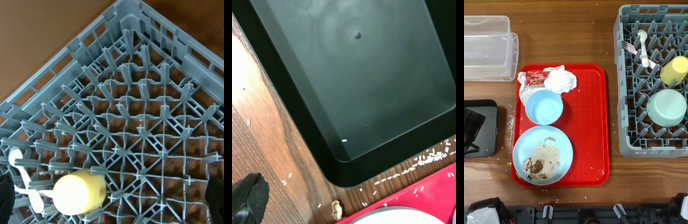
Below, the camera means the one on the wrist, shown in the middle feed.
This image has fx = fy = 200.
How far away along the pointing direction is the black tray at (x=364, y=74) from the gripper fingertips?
Estimated 14.8 centimetres.
